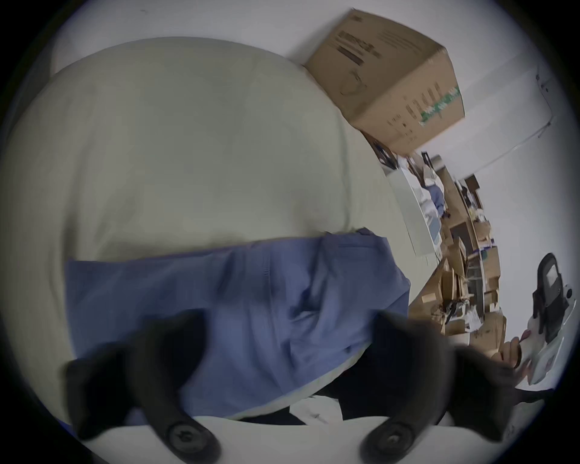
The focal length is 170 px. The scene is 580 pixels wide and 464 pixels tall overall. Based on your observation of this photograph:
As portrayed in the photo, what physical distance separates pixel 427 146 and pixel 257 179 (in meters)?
2.47

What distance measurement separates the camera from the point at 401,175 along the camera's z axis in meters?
0.44

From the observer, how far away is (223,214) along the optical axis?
0.17 meters

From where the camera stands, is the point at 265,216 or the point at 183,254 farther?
the point at 265,216

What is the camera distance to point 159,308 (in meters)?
0.10

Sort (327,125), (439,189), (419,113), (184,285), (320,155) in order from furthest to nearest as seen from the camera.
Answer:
(439,189) → (419,113) → (327,125) → (320,155) → (184,285)

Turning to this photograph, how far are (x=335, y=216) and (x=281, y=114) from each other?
9.12 inches

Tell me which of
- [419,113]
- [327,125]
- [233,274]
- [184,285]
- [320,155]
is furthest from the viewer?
[419,113]

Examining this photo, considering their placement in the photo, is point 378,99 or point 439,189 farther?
point 439,189

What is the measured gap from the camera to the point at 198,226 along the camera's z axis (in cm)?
15.3

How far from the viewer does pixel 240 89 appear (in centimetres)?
26.1

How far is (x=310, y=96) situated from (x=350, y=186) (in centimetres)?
35.0

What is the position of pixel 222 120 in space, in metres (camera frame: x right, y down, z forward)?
(-0.103, -0.171, 0.212)

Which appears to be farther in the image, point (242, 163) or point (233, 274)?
point (242, 163)

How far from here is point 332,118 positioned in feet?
1.41

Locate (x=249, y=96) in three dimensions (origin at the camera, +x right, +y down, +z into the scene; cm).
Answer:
(-8.2, -27.4, 26.7)

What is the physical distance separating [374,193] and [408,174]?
244mm

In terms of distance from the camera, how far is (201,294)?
0.12m

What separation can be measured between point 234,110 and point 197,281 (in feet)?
0.88

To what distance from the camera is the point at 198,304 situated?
120 mm

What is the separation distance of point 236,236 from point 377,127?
27.51 inches

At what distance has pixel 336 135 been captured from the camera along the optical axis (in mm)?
388

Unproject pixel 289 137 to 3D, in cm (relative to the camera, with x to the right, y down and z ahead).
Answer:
(-0.1, -17.1, 27.7)
